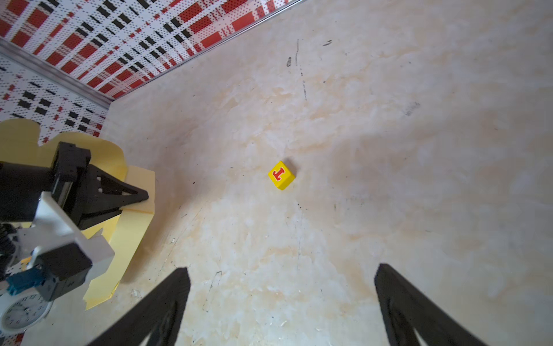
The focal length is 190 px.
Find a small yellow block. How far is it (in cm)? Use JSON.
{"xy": [281, 176], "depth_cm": 28.3}
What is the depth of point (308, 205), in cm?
27.2
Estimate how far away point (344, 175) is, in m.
0.263
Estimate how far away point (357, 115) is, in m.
0.282
